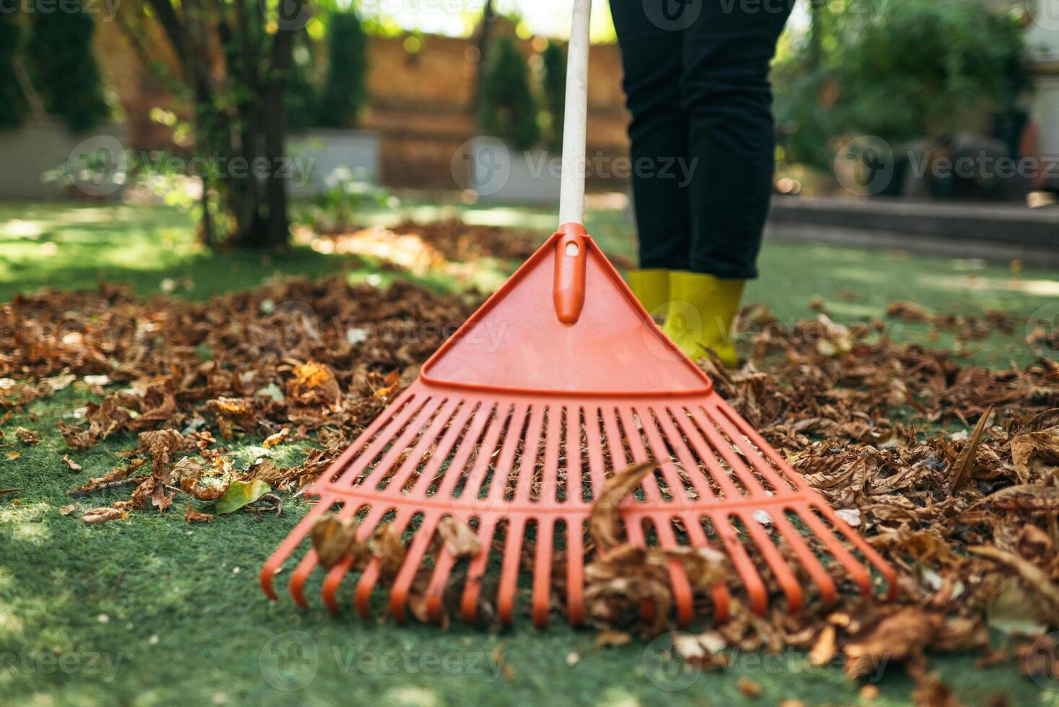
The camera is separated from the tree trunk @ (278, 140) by 11.0 ft.
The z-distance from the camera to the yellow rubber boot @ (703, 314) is 6.2 ft.
